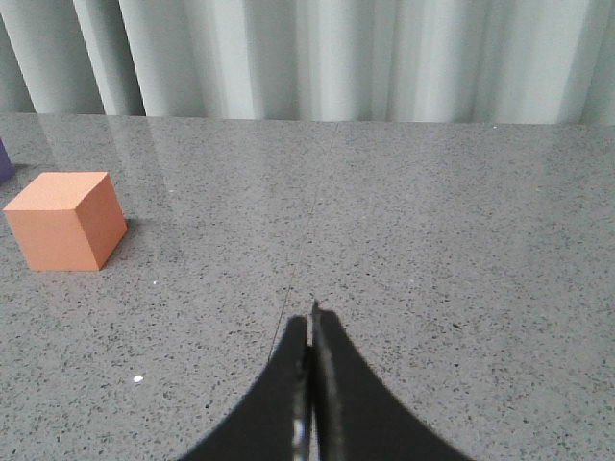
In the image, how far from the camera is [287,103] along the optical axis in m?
0.662

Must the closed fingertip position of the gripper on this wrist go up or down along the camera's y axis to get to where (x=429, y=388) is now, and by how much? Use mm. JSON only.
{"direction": "down", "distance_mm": 71}

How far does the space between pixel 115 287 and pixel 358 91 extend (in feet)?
1.324

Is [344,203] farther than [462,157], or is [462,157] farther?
[462,157]

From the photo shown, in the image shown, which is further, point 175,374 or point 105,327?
point 105,327

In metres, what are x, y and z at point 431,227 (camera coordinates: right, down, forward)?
(0.115, 0.007, 0.426)

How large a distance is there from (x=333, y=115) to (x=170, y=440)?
0.478 m

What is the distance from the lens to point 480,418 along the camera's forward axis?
272mm

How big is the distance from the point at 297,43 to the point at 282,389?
1.976 feet

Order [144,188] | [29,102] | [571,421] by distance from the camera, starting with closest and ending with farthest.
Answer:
1. [571,421]
2. [144,188]
3. [29,102]

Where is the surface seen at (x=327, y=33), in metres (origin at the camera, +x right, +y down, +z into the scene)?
(0.028, -0.231, 0.590)

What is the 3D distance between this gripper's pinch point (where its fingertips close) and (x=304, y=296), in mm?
244

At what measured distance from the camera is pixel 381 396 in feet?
0.253

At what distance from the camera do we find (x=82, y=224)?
372 millimetres

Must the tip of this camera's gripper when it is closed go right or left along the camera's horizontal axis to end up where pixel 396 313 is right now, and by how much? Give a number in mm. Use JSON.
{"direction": "right", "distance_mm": 63}

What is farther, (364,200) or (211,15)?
(211,15)

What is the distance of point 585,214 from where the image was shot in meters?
0.433

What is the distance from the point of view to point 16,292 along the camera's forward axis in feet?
1.246

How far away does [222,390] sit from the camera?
294 mm

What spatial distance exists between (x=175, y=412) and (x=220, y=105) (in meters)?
0.480

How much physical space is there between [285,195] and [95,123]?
0.345 metres

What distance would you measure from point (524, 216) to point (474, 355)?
180mm

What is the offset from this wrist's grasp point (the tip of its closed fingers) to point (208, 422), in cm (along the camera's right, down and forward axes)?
(-5.9, 8.6, 16.0)

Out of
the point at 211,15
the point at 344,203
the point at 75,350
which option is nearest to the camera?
the point at 75,350

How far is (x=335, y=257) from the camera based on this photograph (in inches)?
15.56

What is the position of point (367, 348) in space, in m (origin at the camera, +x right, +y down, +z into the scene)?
(0.042, 0.086, 0.315)

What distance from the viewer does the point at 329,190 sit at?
488mm
